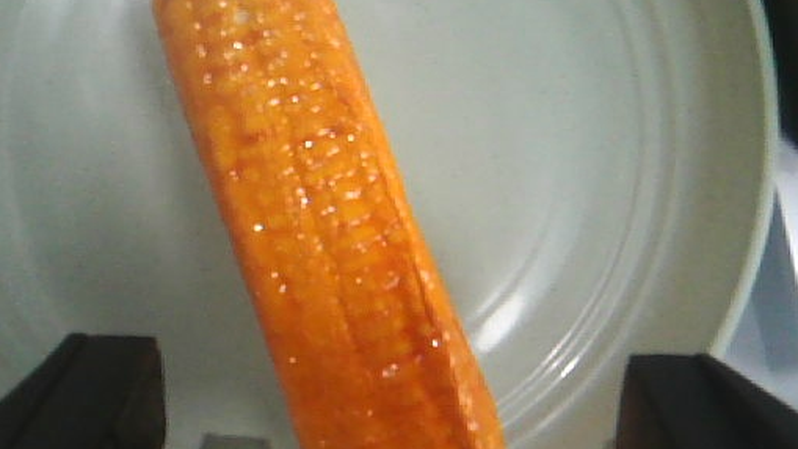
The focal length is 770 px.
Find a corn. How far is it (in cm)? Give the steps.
Pixel: (391, 404)
Edge pixels: (237, 254), (405, 197)
Apparent span = √((405 − 237)² + (254 − 197)²) = 177 px
Actual span ≈ 3.3 cm
Depth = focal length × actual span / apparent span = 770 × 3.3 / 177 = 14.4 cm
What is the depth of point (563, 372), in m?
0.179
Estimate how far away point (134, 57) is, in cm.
17.1
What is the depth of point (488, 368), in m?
0.179
